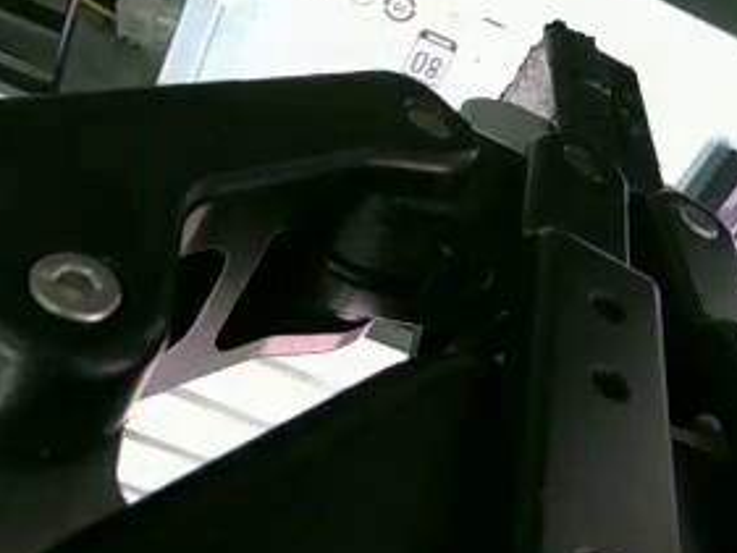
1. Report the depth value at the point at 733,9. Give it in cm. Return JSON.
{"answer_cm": 21.8}
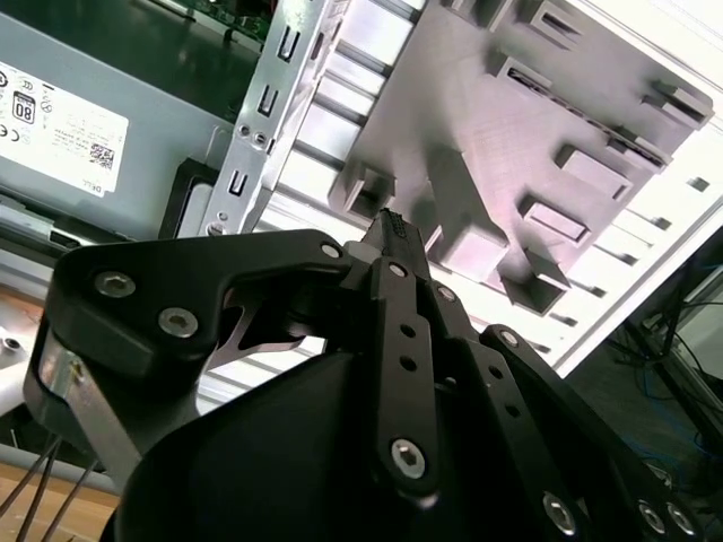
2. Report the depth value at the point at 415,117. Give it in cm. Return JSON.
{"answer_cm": 33.2}
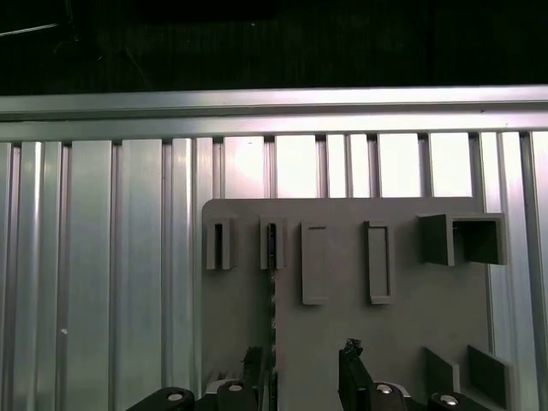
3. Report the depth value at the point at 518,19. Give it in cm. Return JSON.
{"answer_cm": 111.1}
